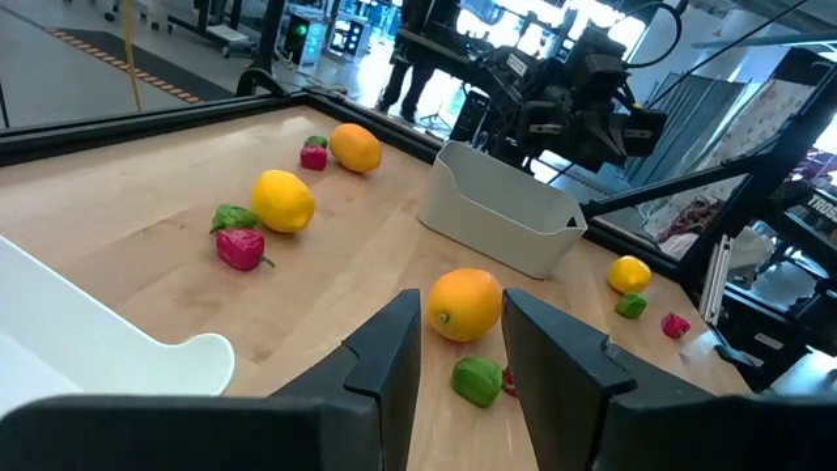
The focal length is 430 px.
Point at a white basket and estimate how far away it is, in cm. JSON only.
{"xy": [73, 351], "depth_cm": 18.6}
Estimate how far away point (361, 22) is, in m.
4.888
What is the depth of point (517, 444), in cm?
28.2
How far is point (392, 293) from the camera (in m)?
0.372
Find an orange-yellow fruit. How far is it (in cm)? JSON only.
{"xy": [629, 274], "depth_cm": 55.3}
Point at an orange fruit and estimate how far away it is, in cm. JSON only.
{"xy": [466, 293], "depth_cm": 32.6}
